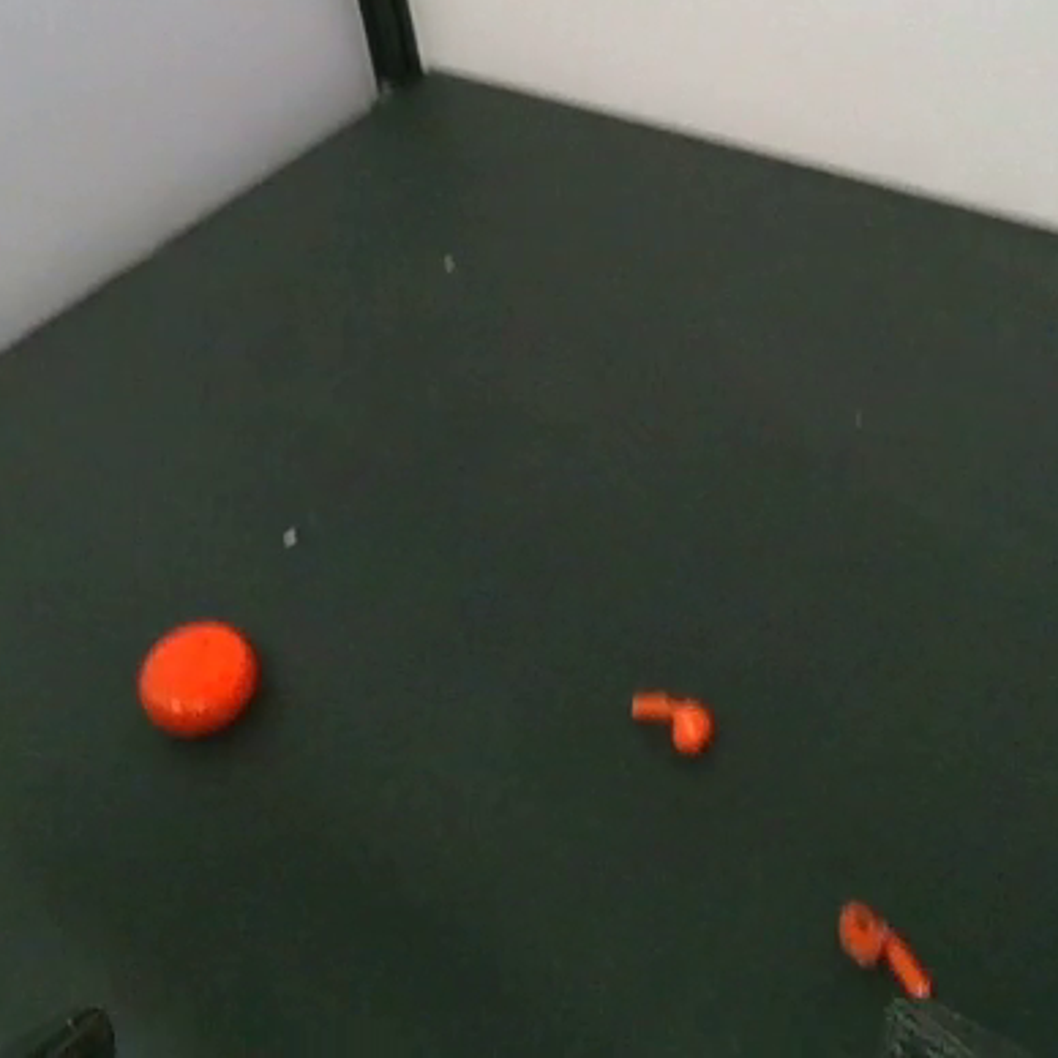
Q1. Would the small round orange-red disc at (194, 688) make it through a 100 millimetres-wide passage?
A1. Yes

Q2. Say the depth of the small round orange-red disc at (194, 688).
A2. 48.7 centimetres

